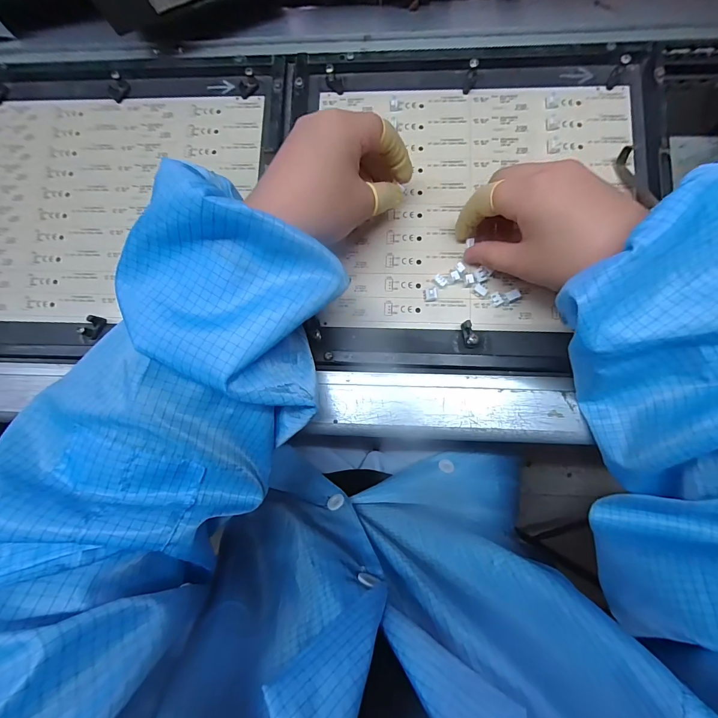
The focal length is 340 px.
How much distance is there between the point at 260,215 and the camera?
16.3 centimetres

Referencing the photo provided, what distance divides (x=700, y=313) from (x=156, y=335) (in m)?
0.273

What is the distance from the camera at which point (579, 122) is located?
28.3 centimetres

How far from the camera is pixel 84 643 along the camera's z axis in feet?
0.469

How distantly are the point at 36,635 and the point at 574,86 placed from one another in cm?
48.1

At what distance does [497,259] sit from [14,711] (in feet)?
1.060

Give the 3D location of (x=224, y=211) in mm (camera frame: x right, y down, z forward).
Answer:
(-63, -69, 160)

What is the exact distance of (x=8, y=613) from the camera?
0.144 metres

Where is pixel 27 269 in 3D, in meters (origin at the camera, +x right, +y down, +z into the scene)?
(-0.289, -0.078, 0.297)

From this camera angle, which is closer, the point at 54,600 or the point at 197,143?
the point at 54,600

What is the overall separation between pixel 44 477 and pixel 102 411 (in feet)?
0.175

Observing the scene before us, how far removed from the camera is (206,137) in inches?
11.95

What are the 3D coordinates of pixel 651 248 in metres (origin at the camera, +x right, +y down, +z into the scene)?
(0.133, -0.050, 0.156)

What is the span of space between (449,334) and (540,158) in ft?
0.548

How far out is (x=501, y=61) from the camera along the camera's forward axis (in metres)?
0.288

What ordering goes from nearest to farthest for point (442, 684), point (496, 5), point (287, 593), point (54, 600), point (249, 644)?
point (54, 600) < point (442, 684) < point (249, 644) < point (287, 593) < point (496, 5)

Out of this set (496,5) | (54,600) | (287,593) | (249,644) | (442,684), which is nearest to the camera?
(54,600)

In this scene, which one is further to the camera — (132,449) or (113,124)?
(113,124)

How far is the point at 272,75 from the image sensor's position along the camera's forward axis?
0.980 ft

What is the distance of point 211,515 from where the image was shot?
0.205 metres

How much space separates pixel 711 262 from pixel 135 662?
1.082 ft

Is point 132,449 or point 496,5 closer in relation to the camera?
point 132,449

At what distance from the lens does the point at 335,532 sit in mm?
307
